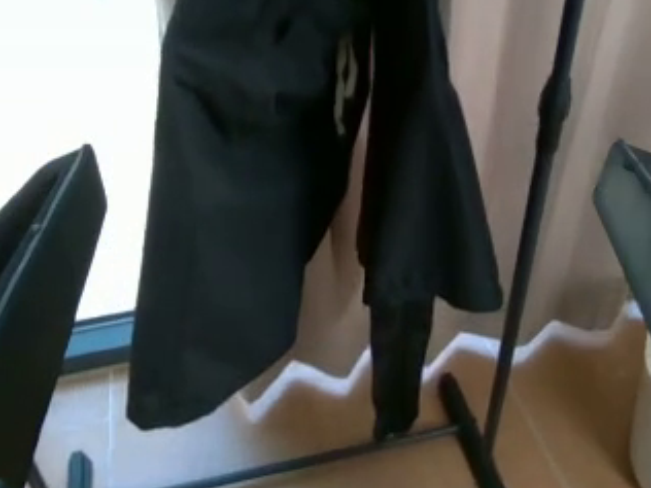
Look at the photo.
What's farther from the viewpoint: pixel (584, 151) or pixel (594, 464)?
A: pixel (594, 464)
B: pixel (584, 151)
A
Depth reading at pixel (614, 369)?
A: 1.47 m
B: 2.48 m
A
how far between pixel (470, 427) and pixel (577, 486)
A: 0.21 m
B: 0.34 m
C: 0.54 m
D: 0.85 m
A
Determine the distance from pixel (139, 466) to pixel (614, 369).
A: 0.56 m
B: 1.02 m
B
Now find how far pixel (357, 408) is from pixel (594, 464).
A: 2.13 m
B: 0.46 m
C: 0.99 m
B
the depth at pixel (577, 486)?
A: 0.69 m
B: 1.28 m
B
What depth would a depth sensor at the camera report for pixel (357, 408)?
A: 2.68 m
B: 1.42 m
B
